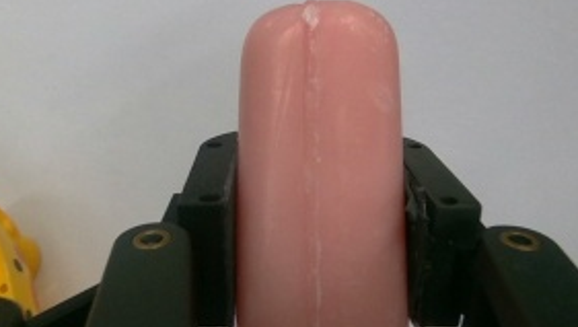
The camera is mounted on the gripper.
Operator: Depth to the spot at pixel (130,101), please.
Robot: Around 25.6cm.
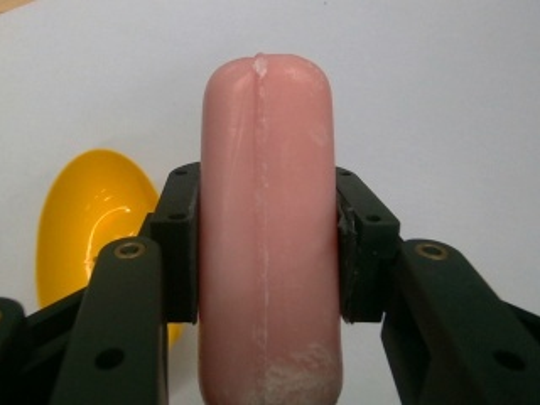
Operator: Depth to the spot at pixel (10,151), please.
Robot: Around 25.0cm.
